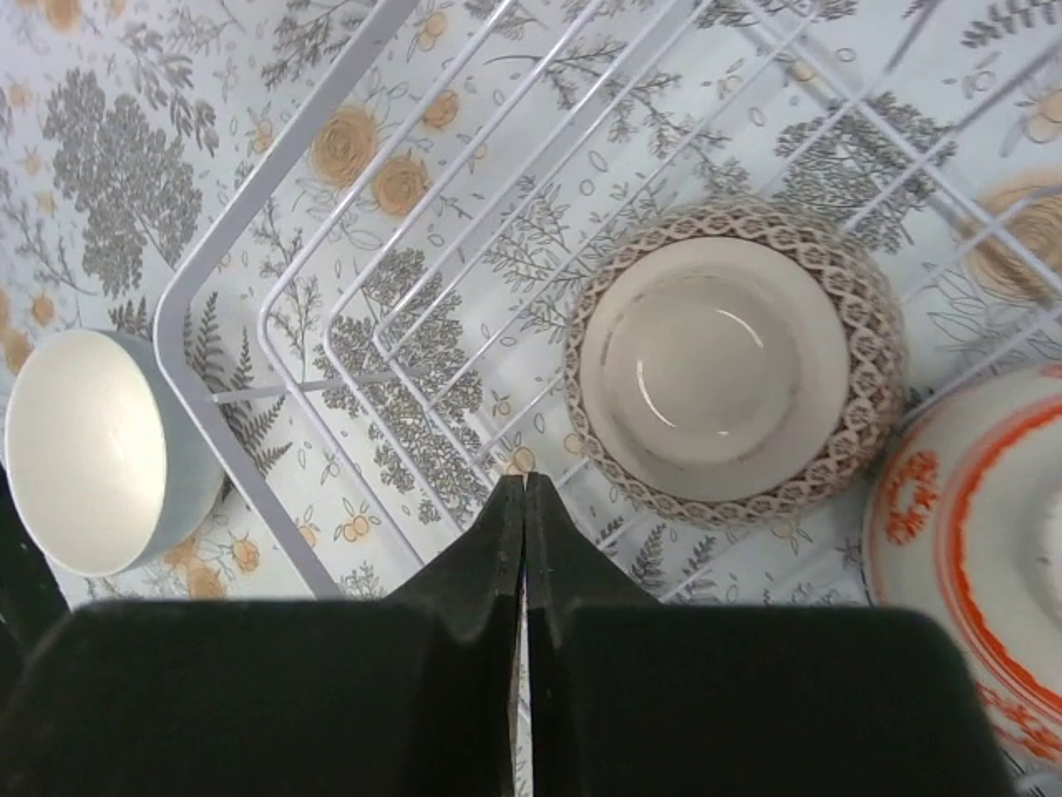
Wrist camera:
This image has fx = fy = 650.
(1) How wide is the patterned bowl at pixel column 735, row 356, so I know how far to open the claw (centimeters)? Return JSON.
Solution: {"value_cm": 9.8}
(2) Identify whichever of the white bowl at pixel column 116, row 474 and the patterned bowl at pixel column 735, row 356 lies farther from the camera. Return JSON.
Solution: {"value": "white bowl"}
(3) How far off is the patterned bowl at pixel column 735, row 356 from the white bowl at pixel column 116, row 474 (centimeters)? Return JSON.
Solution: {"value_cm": 32.4}
